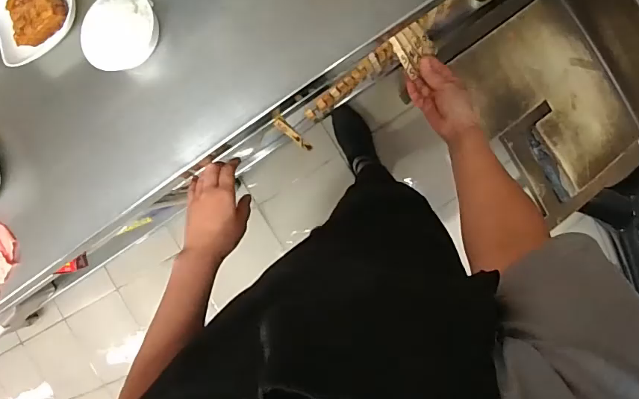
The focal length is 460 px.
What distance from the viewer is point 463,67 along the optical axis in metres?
0.875

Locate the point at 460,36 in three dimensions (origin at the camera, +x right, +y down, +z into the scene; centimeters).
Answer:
(30.0, -32.5, 87.4)

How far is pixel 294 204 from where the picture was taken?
136.4 cm

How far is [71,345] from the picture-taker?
4.775ft

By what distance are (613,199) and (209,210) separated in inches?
34.99

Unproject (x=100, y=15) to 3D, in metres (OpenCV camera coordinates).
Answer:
(-0.268, -0.227, 0.490)

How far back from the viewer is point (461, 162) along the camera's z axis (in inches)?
21.39

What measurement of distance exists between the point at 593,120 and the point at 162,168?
857mm

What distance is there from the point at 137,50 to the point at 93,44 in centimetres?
6.3

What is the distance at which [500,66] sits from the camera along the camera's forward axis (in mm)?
883

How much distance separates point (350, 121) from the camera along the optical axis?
50.88 inches

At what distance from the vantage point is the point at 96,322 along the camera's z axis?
4.726ft

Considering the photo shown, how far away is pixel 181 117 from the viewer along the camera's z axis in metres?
0.561

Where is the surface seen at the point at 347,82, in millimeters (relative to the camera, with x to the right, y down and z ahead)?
(41, -158, 613)

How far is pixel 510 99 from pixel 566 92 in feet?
0.430

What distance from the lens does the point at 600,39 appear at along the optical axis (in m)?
0.806
